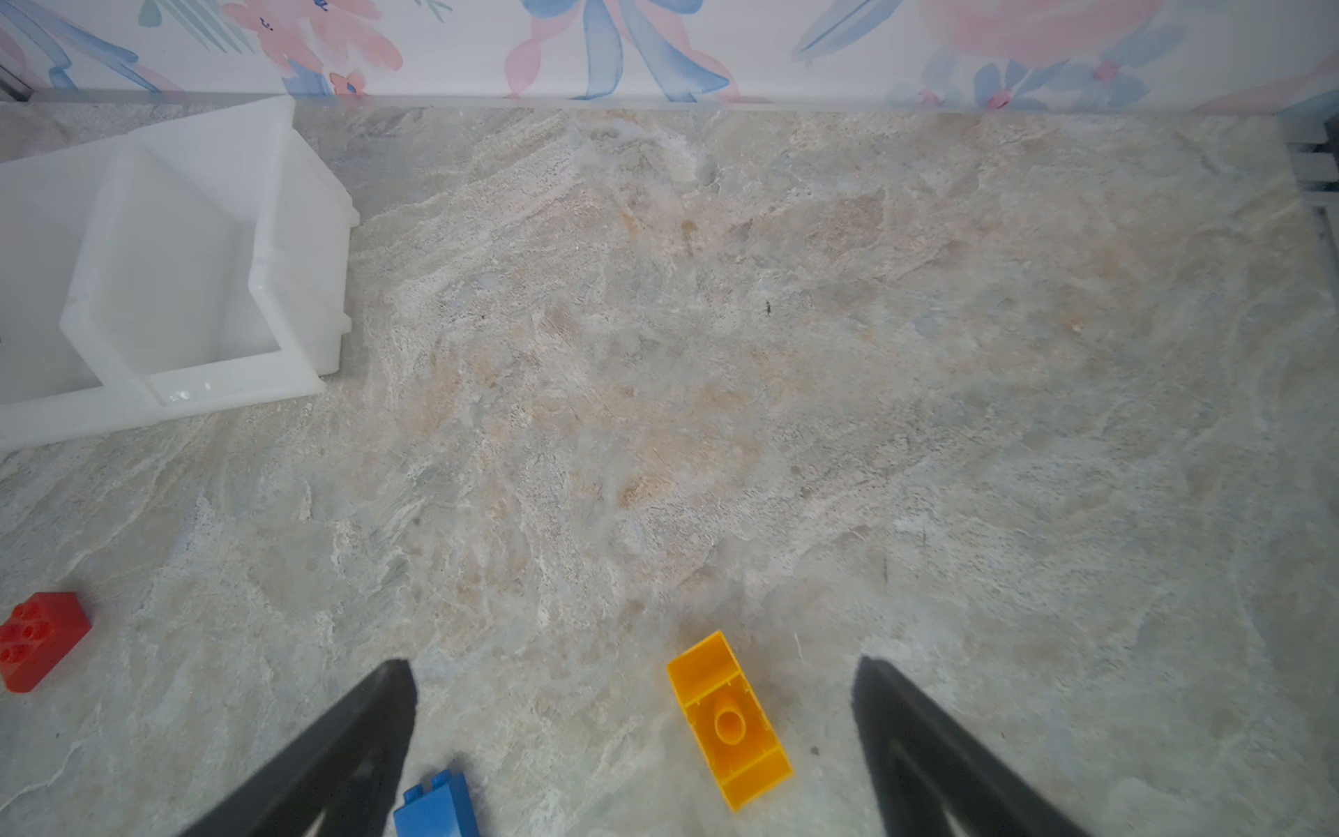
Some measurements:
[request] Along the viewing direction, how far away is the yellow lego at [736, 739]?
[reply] Approximately 20 centimeters.
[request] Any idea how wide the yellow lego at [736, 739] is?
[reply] Approximately 3 centimeters.
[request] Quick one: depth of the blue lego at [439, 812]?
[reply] Approximately 23 centimeters.
